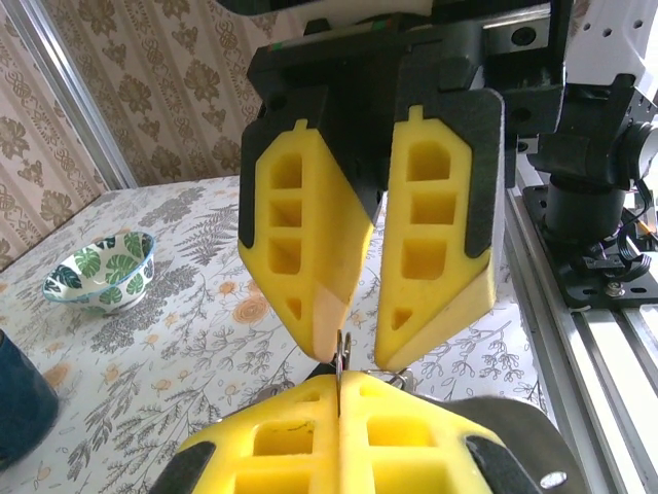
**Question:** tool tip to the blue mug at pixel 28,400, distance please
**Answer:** Distance is 0.343 m.

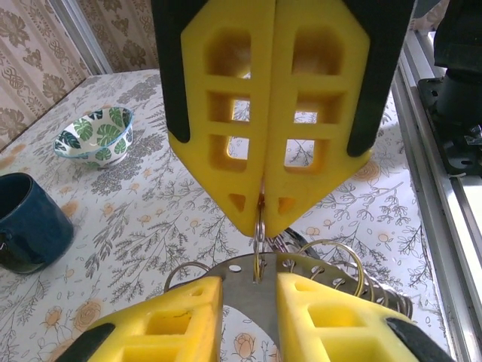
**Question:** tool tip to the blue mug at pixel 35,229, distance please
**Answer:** Distance is 0.310 m.

